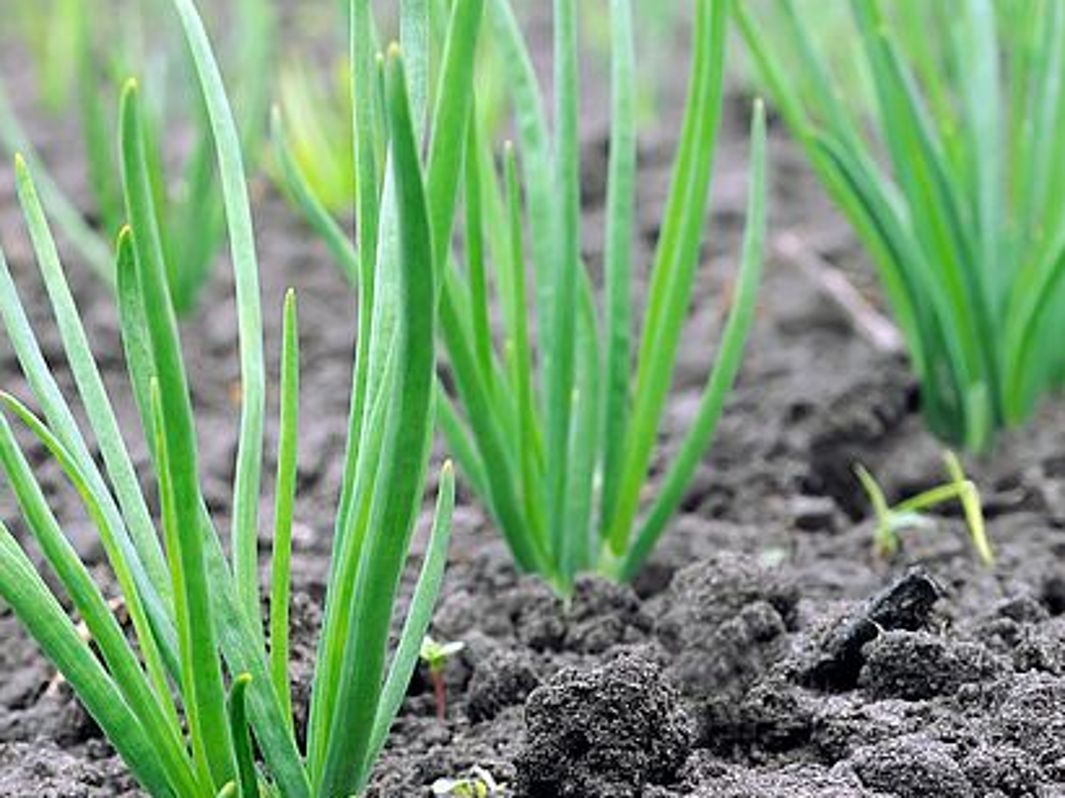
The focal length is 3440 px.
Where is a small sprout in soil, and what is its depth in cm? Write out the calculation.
Location: (923, 508)
Edge pixels: (874, 510), (983, 510)
Span in the image = 983 − 874 = 109 px
True span ≈ 3.5 cm
Distance = focal length × true span ÷ span in the image = 3440 × 3.5 ÷ 109 = 110.5 cm
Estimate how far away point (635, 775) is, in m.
0.97
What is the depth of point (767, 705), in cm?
99.0
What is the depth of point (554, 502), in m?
1.07
